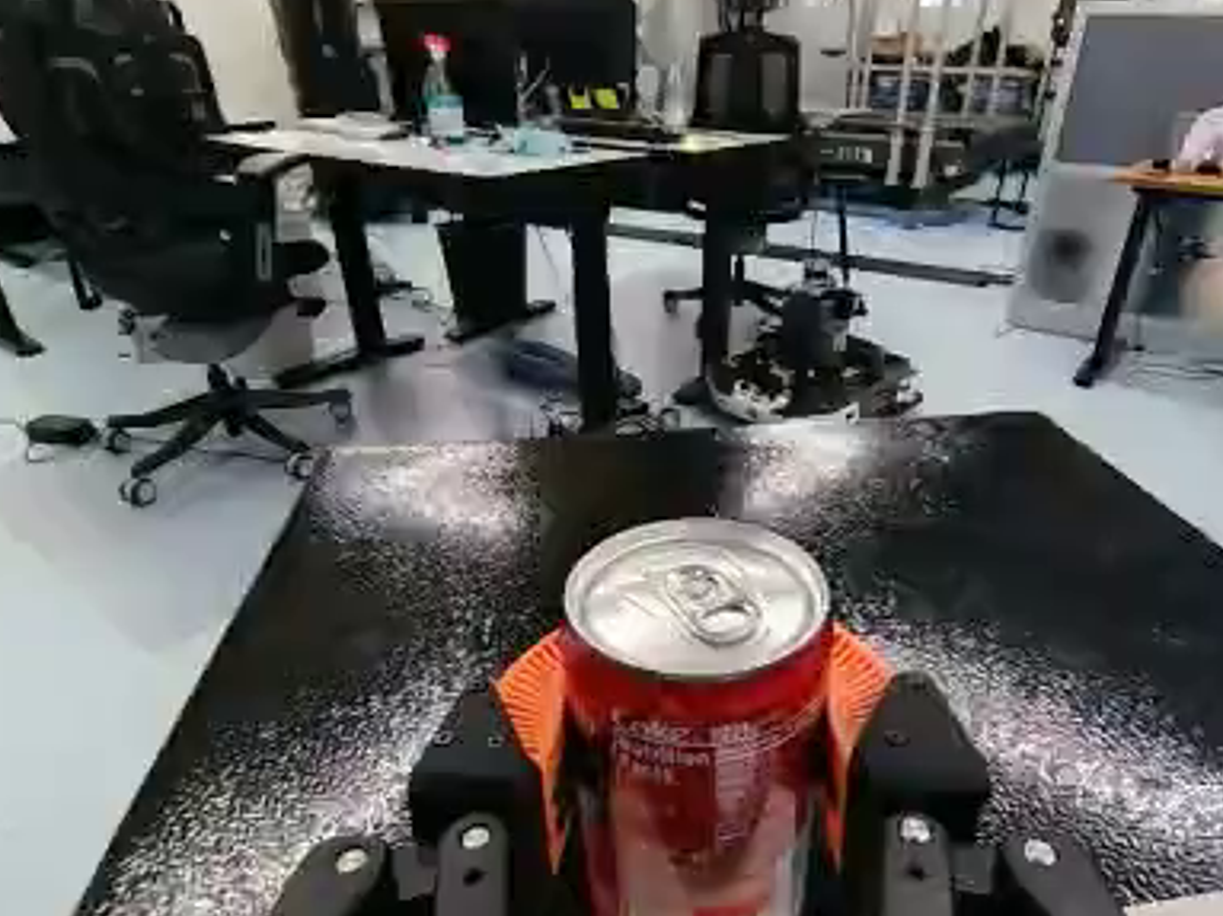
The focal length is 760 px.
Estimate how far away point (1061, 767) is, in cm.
26.2
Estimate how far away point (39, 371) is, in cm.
265.8
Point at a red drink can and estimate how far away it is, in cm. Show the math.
Location: (700, 617)
Edges: (579, 753), (812, 753)
Span in the image = 812 − 579 = 233 px
True span ≈ 4.8 cm
Distance from the camera = focal length × true span / span in the image = 760 × 4.8 / 233 = 15.7 cm
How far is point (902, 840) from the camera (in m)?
0.124
